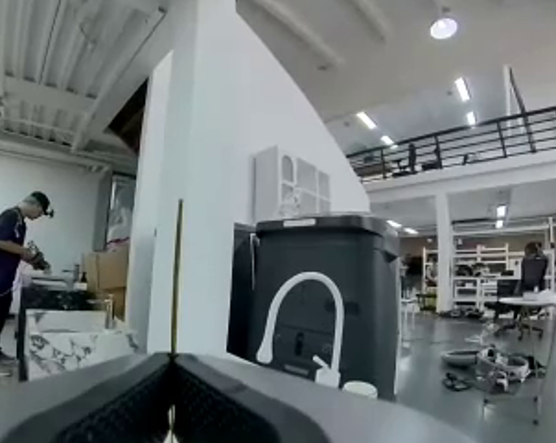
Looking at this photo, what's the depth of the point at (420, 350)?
9.7 feet

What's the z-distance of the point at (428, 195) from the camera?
17.1 feet

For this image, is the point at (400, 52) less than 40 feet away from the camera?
Yes

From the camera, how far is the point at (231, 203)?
3.6 feet

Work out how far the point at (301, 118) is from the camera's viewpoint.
10.6 feet

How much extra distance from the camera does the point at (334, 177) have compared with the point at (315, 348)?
8.3 feet

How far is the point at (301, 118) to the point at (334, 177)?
2.7 feet

